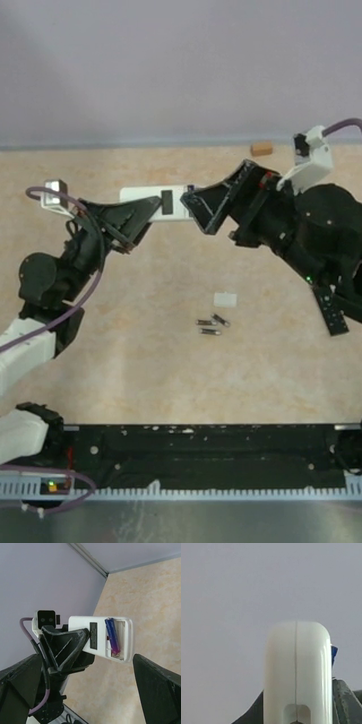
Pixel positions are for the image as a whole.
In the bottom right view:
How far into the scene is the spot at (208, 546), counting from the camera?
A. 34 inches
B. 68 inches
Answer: A.
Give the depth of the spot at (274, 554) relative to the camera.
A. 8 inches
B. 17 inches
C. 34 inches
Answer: C.
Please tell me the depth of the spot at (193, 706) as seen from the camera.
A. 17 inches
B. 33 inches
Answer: B.
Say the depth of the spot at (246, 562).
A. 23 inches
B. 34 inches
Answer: B.
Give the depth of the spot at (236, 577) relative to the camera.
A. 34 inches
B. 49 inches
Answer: A.
